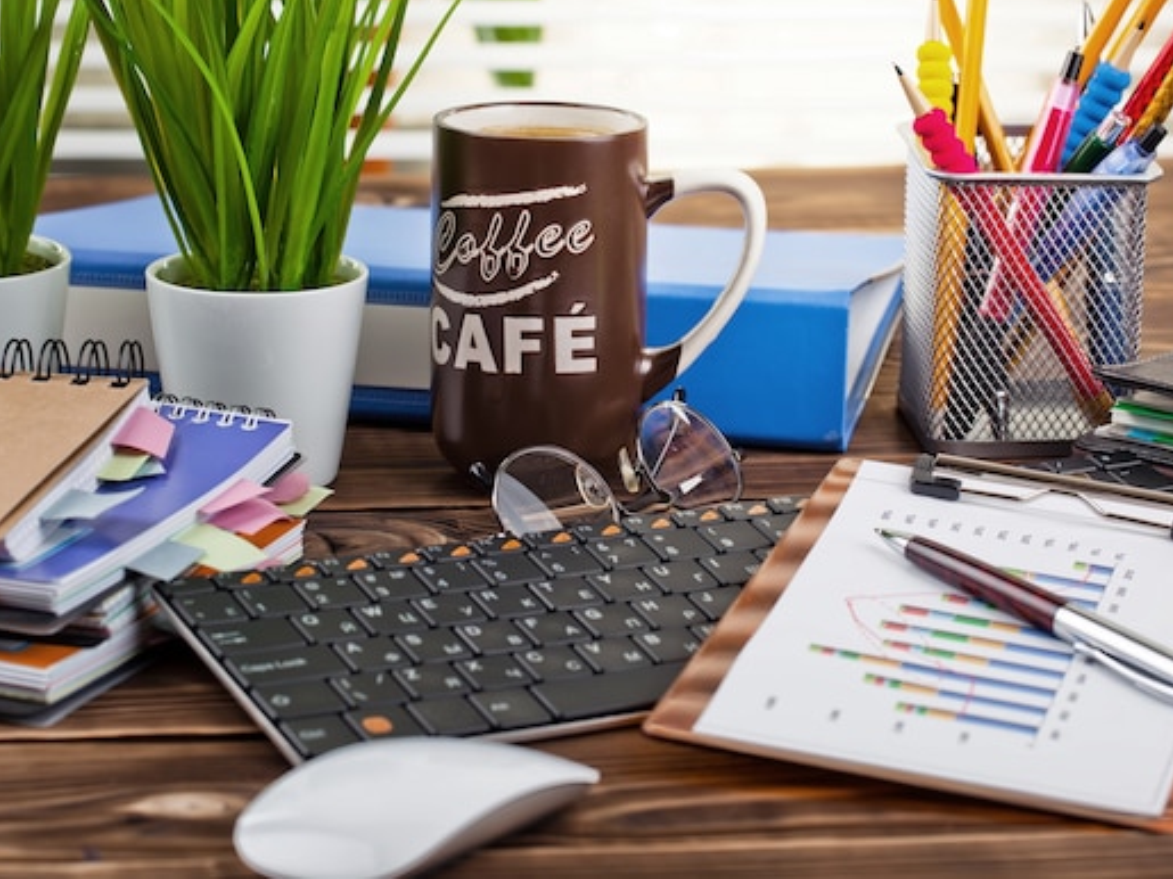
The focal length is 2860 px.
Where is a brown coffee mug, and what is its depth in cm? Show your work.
Location: (554, 276)
Edge pixels: (527, 445), (581, 108)
Apparent size = √((581 − 527)² + (445 − 108)²) = 341 px
True size ≈ 12.2 cm
Depth = focal length × true size / apparent size = 2860 × 12.2 / 341 = 102.3 cm
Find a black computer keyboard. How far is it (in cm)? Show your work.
Location: (477, 629)
Edge pixels: (212, 670), (759, 565)
Apparent size = √((759 − 212)² + (670 − 565)²) = 557 px
True size ≈ 17.3 cm
Depth = focal length × true size / apparent size = 2860 × 17.3 / 557 = 88.8 cm
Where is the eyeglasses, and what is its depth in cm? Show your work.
Location: (647, 465)
Edge pixels: (493, 499), (736, 449)
Apparent size = √((736 − 493)² + (499 − 449)²) = 248 px
True size ≈ 8.9 cm
Depth = focal length × true size / apparent size = 2860 × 8.9 / 248 = 102.6 cm
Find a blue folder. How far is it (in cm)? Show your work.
Location: (734, 381)
Edge pixels: (44, 231), (884, 340)
Apparent size = √((884 − 44)² + (340 − 231)²) = 847 px
True size ≈ 32.9 cm
Depth = focal length × true size / apparent size = 2860 × 32.9 / 847 = 111.1 cm
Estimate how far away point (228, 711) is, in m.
0.87
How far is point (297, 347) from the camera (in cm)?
101.8
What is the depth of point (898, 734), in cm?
83.2
